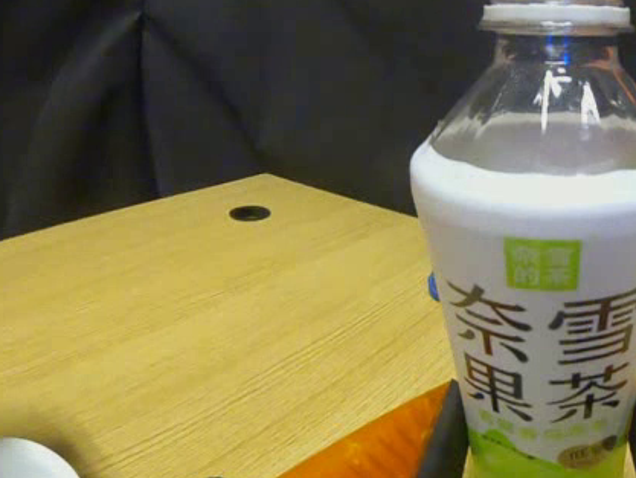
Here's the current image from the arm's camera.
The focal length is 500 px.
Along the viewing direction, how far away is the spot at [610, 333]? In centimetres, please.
8.1 cm.

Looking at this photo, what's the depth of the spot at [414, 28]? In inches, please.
20.6 in.

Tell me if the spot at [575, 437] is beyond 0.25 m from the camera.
No.

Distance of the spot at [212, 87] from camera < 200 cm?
Yes.

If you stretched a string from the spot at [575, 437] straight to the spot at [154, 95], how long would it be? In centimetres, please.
90.6 cm.

